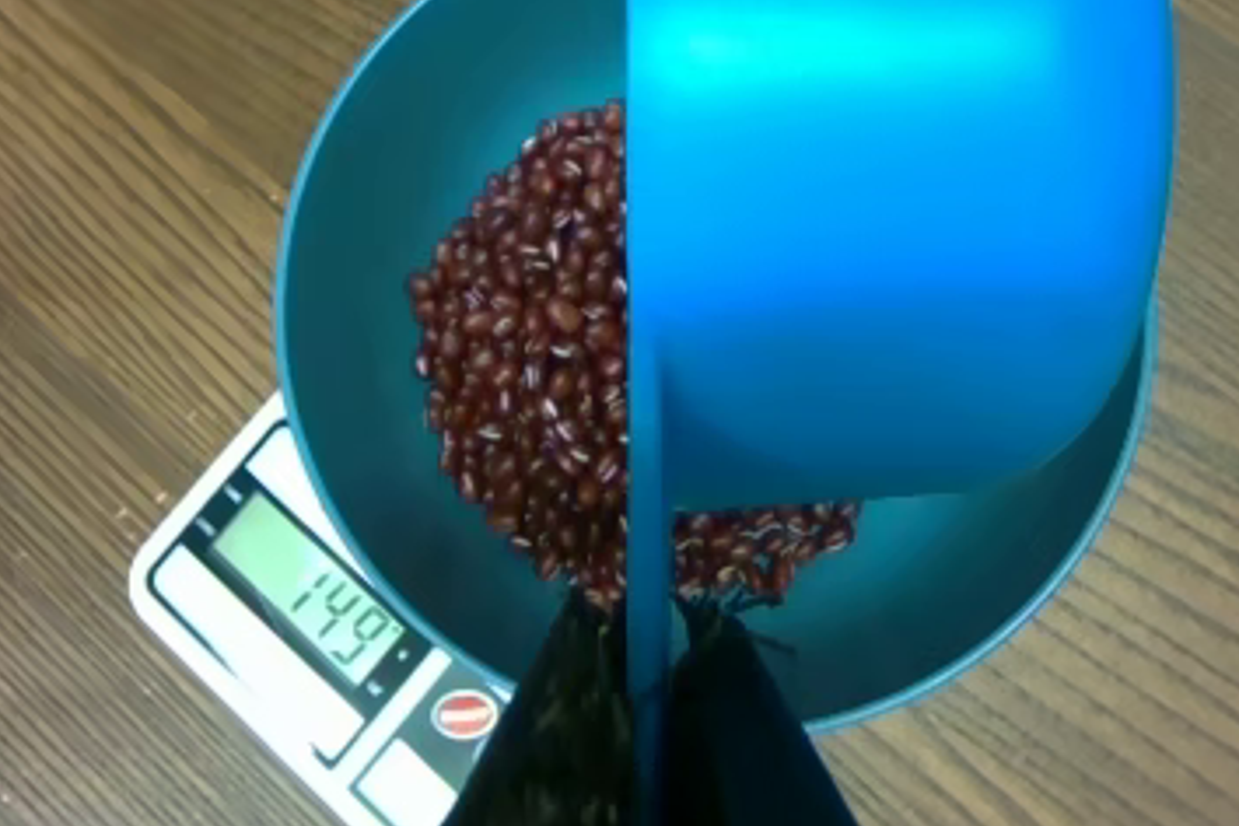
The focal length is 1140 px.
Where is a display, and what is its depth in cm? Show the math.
Pixel: (264, 544)
Opposite edges: (236, 517), (379, 661)
Apparent span = sqrt((379 - 236)^2 + (661 - 517)^2) = 203 px
Physical span: about 5.1 cm
Depth = focal length * physical span / apparent span = 1140 * 5.1 / 203 = 28.6 cm
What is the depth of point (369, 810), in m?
0.270
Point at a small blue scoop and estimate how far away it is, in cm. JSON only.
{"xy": [904, 15], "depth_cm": 7.6}
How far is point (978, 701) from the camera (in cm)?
29.2
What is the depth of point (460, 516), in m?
0.242
